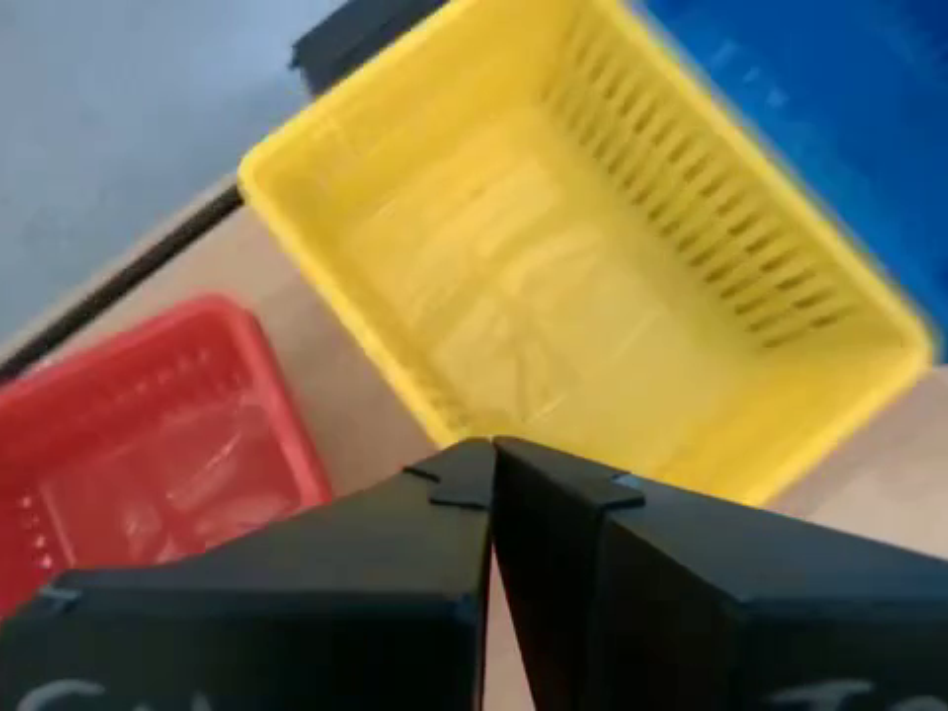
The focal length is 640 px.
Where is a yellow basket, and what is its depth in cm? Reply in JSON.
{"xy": [591, 283], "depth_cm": 24.3}
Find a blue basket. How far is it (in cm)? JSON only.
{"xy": [893, 91], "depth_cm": 25.1}
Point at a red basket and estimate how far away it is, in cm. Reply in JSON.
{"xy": [135, 455], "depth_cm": 26.5}
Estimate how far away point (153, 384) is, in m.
0.233
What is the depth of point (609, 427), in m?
0.235
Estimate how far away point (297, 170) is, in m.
0.202
